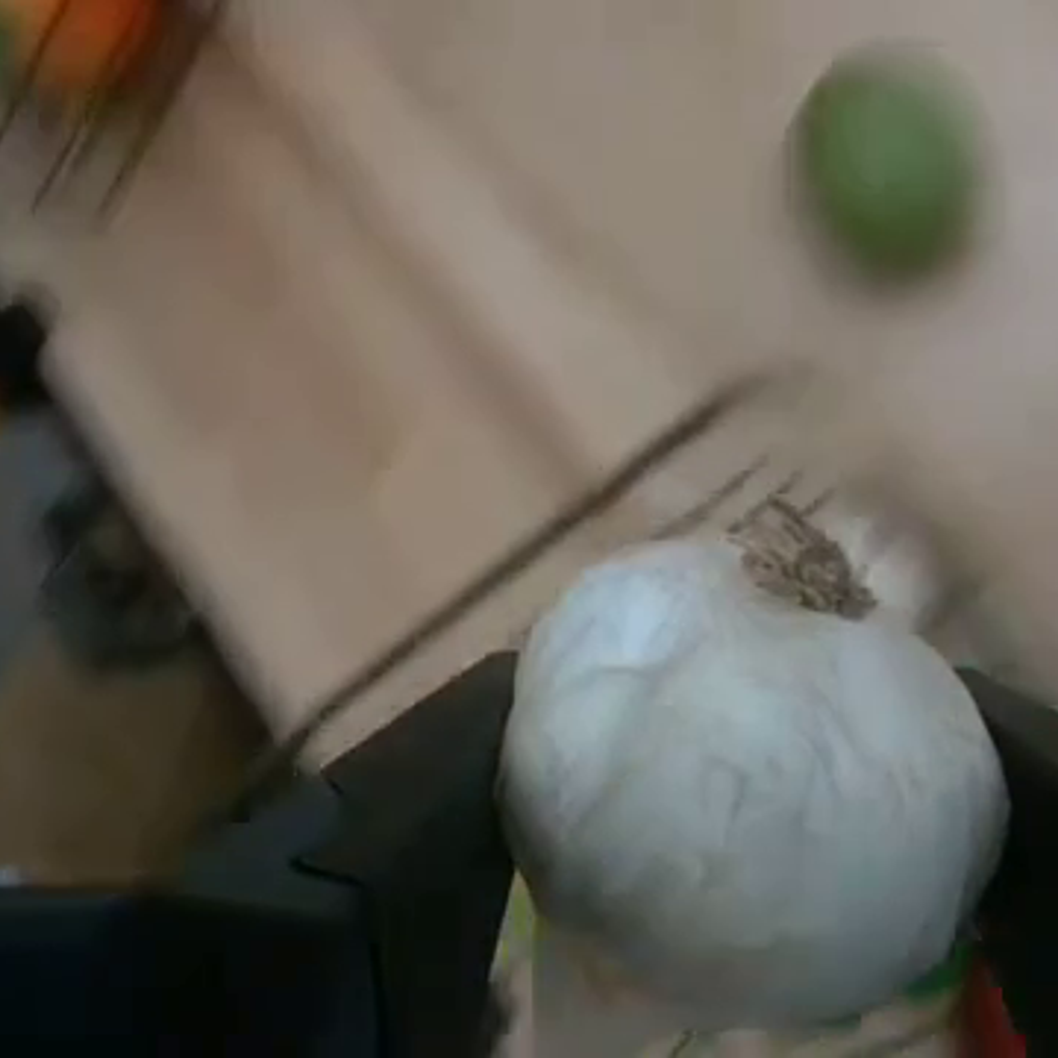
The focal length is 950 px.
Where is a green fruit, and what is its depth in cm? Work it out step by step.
Position in the image: (889, 171)
Edges: (803, 181), (968, 151)
Size in pixels = √((968 − 803)² + (181 − 151)²) = 168 px
True size ≈ 4.6 cm
Distance = focal length × true size ÷ size in pixels = 950 × 4.6 ÷ 168 = 26.0 cm
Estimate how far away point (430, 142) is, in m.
0.353
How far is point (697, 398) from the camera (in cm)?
31.5
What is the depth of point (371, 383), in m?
0.371
